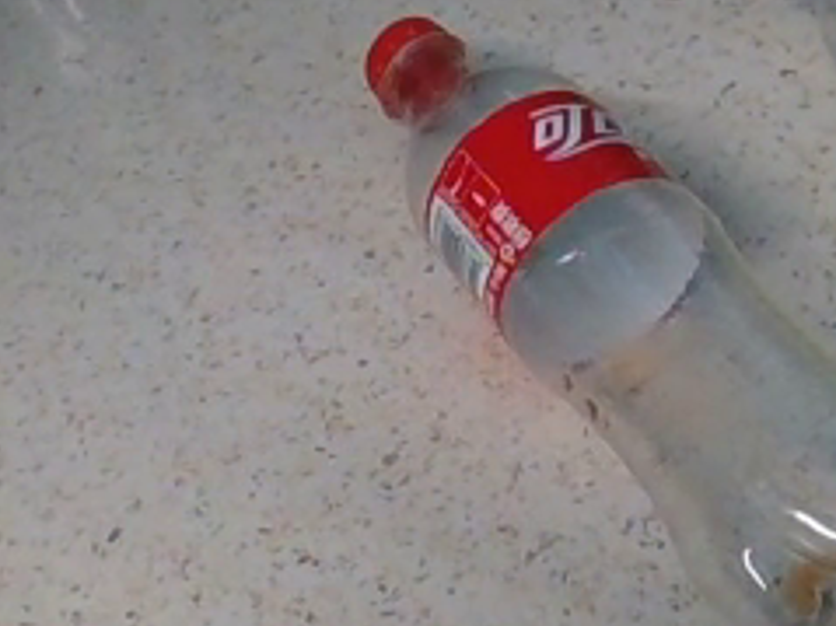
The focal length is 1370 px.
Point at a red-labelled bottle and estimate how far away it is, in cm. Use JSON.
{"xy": [813, 508], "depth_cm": 29.7}
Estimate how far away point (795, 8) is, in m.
0.452
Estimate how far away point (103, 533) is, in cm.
41.1
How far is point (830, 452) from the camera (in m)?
0.295
